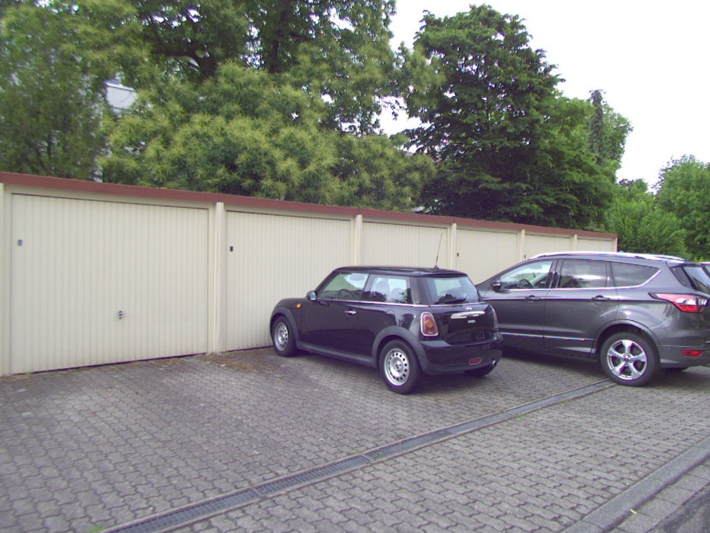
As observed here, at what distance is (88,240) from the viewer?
6.86 meters

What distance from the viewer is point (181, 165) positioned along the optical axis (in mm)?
12474

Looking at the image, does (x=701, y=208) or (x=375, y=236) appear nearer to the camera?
(x=375, y=236)

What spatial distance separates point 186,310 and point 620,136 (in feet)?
247

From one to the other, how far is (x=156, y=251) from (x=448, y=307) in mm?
4223

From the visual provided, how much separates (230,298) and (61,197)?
2.75 m

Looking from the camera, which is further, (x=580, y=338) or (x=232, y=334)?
(x=232, y=334)

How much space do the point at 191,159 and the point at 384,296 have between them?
19.8 feet

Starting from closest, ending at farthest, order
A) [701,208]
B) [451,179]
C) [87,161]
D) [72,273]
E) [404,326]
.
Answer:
[404,326] < [72,273] < [87,161] < [451,179] < [701,208]

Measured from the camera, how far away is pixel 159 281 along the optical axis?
750 centimetres

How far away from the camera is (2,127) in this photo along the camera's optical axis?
10982 mm

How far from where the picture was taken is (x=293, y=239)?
29.6 ft

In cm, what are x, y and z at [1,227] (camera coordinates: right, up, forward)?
(-421, 45, 617)

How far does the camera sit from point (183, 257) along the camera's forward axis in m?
7.73

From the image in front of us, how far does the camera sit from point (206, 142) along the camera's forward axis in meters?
11.4

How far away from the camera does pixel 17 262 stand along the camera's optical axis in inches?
250

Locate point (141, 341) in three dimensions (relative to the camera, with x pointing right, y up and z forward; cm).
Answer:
(-302, -101, 736)

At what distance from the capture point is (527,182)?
2131 cm

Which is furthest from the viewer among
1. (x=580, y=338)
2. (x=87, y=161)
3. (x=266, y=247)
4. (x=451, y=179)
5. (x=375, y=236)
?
(x=451, y=179)

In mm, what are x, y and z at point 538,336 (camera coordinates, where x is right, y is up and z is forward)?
(2701, -989, 7756)

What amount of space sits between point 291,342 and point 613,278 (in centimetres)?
460

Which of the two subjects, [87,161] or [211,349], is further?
[87,161]

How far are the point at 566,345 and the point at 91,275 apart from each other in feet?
21.7
